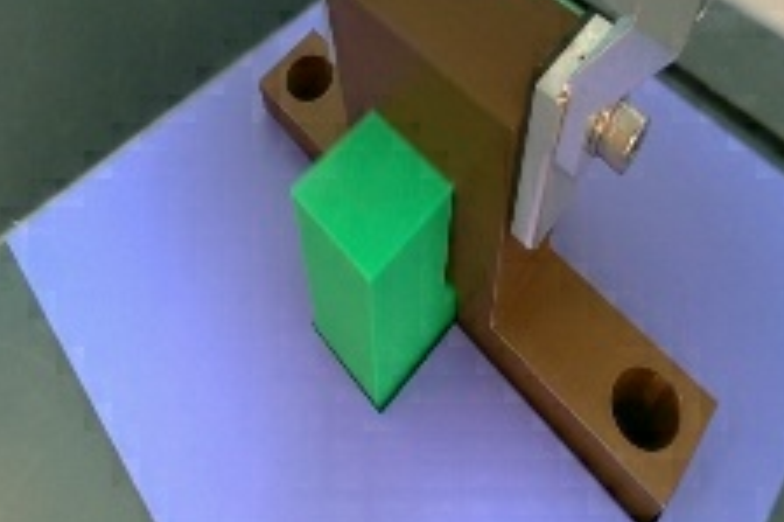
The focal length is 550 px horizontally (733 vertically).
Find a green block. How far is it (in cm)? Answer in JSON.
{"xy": [376, 218], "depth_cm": 13.7}
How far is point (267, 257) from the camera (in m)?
0.19
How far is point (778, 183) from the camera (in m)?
0.21
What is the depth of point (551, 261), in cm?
17.6
